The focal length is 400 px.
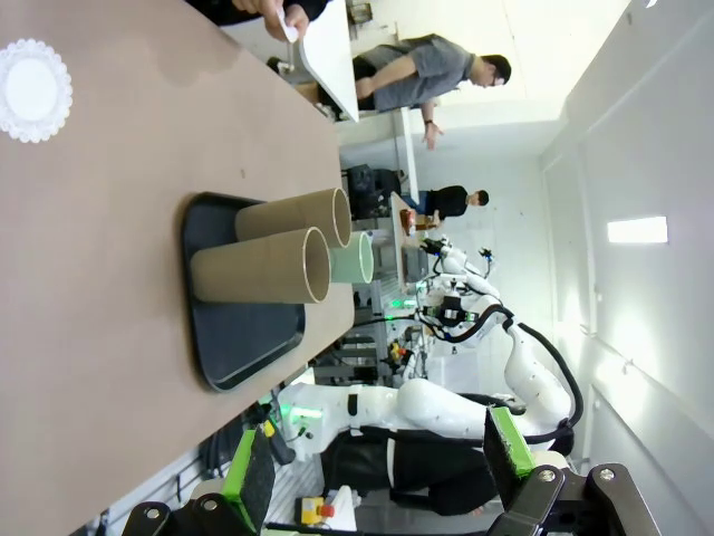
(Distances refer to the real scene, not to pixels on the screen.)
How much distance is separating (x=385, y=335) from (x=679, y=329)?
2.12 metres

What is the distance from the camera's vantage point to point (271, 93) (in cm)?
73.7

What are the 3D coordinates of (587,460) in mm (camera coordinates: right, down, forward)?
(2583, 2064, 3701)

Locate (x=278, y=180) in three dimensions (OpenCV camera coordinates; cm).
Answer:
(-14.7, -18.0, 75.2)

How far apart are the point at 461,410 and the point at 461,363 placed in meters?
1.74

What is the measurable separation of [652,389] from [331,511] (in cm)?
287.4

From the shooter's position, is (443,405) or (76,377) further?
(443,405)

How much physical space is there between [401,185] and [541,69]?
2.19 metres

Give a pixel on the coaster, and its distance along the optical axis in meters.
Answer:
(32, 89), 0.242 meters

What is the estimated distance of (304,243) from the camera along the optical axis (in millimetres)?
424

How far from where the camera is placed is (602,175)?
10.974ft

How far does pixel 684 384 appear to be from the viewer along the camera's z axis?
82.39 inches

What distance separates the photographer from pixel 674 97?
1.92 meters

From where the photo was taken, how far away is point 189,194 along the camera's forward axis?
47.9 cm

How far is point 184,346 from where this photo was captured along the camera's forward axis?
0.45 metres

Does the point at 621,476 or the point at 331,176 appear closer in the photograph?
the point at 621,476

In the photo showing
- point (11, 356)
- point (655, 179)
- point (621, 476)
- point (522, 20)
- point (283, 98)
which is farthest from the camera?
point (522, 20)

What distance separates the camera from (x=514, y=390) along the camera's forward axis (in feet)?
3.37

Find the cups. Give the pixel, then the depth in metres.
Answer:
(268, 251), 0.435 metres
